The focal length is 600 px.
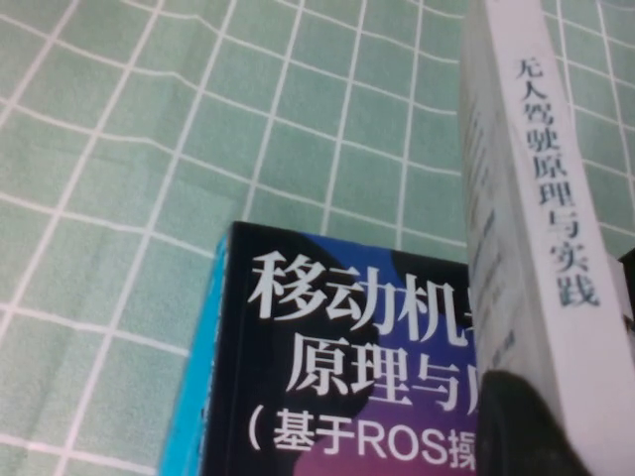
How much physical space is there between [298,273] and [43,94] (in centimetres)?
16.9

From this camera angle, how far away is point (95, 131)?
1.007 feet

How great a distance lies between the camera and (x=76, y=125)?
305 millimetres

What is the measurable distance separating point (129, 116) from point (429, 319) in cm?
18.7

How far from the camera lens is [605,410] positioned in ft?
0.291

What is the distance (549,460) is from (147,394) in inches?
7.85

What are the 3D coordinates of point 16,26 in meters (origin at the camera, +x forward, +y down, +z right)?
(0.327, -0.119, -0.159)

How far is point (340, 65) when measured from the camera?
15.02 inches

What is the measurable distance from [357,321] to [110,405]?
10.5 centimetres

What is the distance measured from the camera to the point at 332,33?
1.294 feet

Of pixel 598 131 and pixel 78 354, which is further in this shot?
pixel 598 131

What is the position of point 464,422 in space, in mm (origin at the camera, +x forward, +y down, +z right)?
(235, 69, 60)

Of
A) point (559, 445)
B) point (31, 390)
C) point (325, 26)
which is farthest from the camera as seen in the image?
point (325, 26)

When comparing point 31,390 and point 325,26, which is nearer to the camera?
point 31,390

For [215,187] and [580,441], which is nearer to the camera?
[580,441]

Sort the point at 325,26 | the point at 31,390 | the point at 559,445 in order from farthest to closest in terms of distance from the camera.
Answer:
the point at 325,26 → the point at 31,390 → the point at 559,445

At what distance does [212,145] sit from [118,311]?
4.18 inches

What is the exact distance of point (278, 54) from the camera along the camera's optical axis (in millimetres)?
371

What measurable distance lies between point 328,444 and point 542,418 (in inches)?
5.35

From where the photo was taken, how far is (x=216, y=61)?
0.353 metres

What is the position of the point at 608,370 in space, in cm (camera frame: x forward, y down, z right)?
(9.1, 1.9, 4.5)

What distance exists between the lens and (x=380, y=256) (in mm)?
272

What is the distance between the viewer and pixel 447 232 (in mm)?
338
